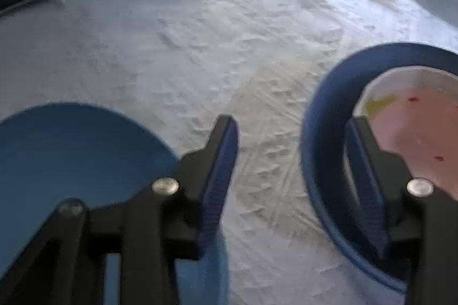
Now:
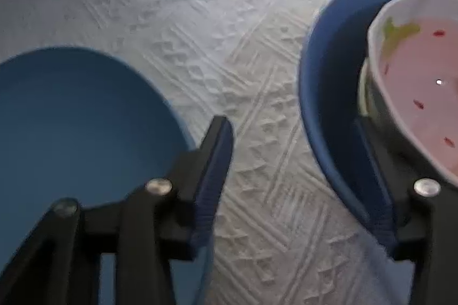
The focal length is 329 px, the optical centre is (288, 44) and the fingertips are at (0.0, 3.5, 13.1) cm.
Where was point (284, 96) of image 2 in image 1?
[276, 146]
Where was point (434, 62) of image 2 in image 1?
[409, 124]
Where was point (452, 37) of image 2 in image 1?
[426, 102]
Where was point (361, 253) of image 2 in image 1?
[347, 279]
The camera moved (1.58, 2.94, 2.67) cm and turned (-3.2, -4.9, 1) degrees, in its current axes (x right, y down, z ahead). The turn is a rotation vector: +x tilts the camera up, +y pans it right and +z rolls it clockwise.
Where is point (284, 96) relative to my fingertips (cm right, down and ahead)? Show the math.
Same point in image 1: (276, 146)
Lens distortion: too large to triangulate
Estimated depth ≈ 21.6 cm
Right of the camera = (x - centre x) * depth / focal length = (284 - 288) * 21.6 / 329 = -0.3 cm
Down from the camera = (y - centre y) * depth / focal length = (96 - 44) * 21.6 / 329 = 3.4 cm
From the fingertips = (right, down, depth) - fingertips = (-0.3, 3.4, 21.6) - (0.0, 3.5, 13.1) = (-0.3, -0.1, 8.5) cm
Between the fingers? no
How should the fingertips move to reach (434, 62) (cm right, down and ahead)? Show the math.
Same point in image 1: (409, 124)
Lens distortion: too large to triangulate
Estimated depth ≈ 17.1 cm
Right of the camera ≈ 8.1 cm
Down from the camera ≈ 1.0 cm
From the fingertips = (right, down, depth) - fingertips = (8.1, 1.0, 17.1) - (0.0, 3.5, 13.1) = (8.1, -2.5, 4.0) cm
Between the fingers? no
